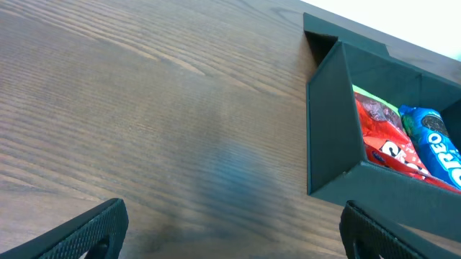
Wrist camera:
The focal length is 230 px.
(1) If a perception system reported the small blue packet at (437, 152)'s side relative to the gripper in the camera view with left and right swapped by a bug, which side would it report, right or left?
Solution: left
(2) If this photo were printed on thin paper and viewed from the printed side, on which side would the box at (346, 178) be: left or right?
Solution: right
